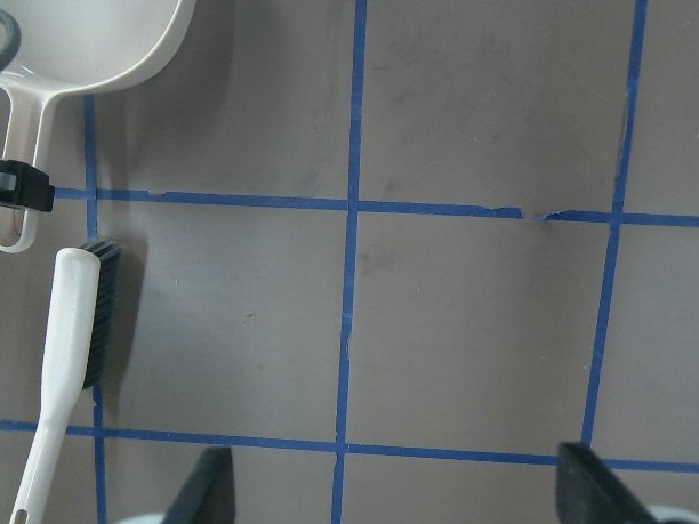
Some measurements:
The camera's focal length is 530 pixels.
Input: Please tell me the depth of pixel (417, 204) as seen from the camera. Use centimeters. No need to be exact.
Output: 48 cm
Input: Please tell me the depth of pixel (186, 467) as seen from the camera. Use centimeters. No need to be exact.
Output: 54 cm
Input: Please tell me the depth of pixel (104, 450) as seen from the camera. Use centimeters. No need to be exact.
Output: 54 cm
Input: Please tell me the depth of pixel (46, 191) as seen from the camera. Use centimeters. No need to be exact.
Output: 38 cm
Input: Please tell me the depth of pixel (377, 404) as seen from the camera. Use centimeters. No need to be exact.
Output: 51 cm
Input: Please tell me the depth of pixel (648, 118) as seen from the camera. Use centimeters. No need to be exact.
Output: 45 cm
